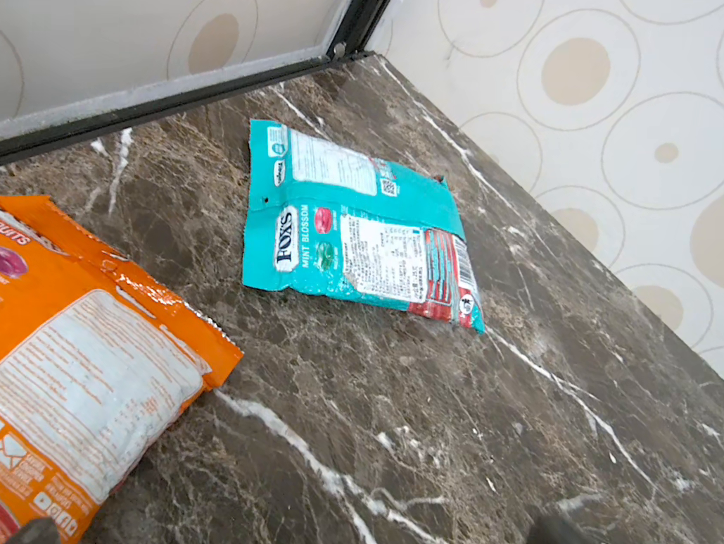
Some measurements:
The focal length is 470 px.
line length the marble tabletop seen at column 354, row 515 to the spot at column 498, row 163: 441 mm
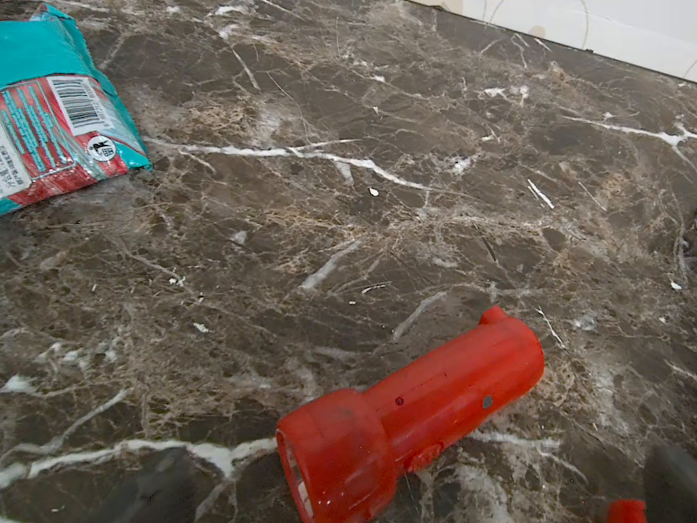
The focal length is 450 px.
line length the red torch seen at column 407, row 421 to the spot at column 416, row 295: 82 mm
